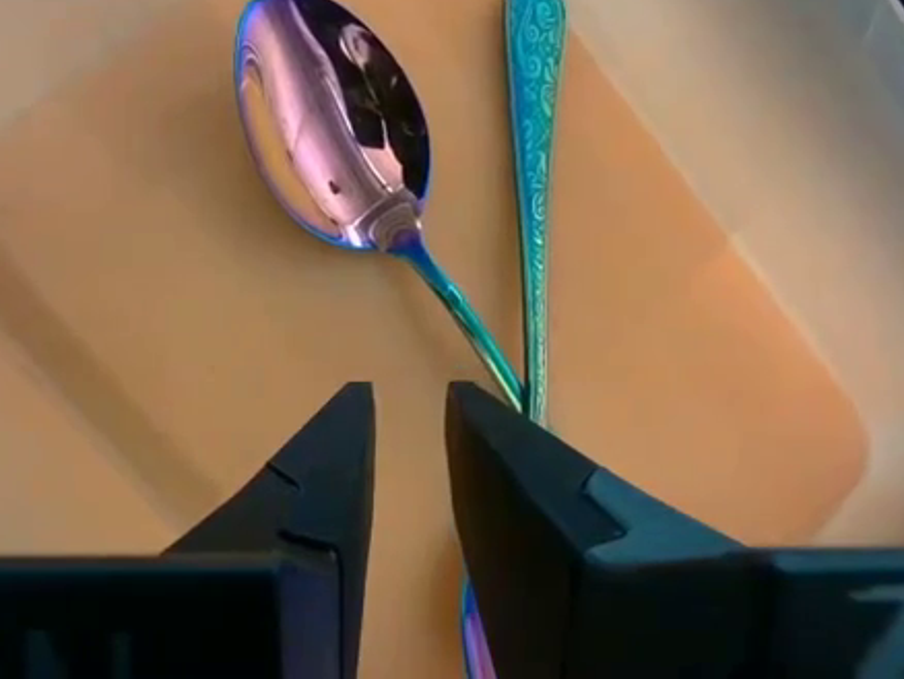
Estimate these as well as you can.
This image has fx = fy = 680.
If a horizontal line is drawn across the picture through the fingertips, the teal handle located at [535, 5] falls above it.
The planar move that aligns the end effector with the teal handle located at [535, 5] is 3.7 cm right and 6.8 cm up.
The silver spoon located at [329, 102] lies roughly 7.6 cm from the fingertips.
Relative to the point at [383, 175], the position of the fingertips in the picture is lower.
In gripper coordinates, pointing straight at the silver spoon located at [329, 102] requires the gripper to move up.
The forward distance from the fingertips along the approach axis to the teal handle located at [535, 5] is 10.3 cm.
